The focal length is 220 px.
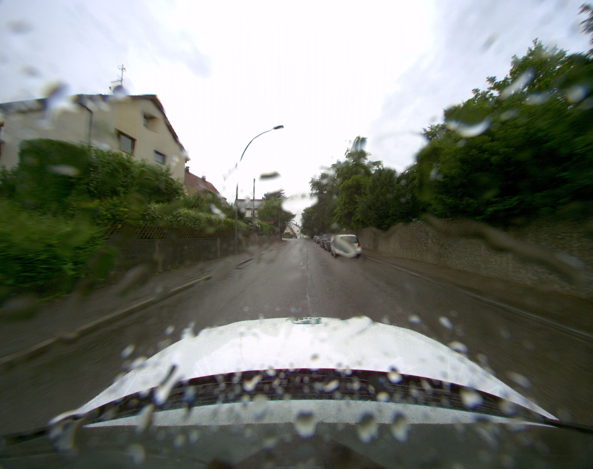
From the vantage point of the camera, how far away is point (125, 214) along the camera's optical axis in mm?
7106

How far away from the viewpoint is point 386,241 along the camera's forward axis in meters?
17.6

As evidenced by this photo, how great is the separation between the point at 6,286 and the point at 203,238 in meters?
8.28

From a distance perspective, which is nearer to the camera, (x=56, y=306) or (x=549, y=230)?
(x=56, y=306)

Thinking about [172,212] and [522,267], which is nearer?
[522,267]

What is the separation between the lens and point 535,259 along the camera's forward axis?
243 inches

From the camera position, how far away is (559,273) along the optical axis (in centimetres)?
559

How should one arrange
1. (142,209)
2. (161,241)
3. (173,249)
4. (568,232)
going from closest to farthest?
(568,232) < (142,209) < (161,241) < (173,249)

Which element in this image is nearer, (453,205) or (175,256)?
(453,205)

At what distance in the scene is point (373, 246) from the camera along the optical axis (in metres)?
20.7

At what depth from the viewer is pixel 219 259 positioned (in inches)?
534

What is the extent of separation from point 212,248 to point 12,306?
30.8 ft

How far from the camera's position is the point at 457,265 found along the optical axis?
9.25 metres

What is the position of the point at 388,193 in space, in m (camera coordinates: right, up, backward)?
(6.05, 2.71, -15.28)

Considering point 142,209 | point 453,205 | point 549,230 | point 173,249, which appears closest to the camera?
point 549,230

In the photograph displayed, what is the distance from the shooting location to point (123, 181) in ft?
25.1

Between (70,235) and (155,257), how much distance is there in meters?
3.12

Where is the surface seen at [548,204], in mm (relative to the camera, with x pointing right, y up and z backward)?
(6210, 713, -5557)

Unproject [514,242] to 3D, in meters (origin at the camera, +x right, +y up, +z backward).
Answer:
(6.56, -0.27, -6.82)

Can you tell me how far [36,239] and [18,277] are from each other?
0.82 m

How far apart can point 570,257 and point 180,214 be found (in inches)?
526

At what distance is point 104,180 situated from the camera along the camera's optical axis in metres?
7.24

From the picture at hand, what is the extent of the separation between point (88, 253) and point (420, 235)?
13.9 meters
